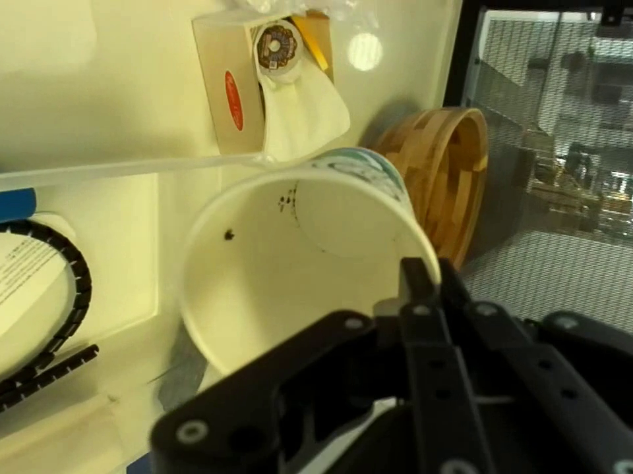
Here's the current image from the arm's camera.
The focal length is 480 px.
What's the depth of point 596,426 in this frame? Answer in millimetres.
It's roughly 75 mm from the lens.
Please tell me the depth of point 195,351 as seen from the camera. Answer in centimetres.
Looks like 53.3 cm.
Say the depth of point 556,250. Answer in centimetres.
Its depth is about 95.4 cm.
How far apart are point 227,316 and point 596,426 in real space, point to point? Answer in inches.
About 5.1 in, straight-line.
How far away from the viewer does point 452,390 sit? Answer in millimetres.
Around 88 mm.
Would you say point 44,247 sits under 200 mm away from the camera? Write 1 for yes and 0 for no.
0
